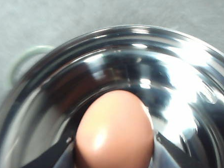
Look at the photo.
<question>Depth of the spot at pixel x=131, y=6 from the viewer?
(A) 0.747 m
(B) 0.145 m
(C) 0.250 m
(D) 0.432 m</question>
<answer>D</answer>
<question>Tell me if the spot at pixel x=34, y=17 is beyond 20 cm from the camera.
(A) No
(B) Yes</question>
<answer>B</answer>
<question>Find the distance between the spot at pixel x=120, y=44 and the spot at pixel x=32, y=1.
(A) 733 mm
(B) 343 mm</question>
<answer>B</answer>
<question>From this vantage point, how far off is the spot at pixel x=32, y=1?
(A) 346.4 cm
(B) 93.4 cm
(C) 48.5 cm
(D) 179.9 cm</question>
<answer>C</answer>
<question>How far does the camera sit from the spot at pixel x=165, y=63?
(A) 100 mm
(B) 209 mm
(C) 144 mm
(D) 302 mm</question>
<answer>B</answer>
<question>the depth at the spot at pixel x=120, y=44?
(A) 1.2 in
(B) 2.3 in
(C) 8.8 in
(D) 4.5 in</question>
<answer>C</answer>
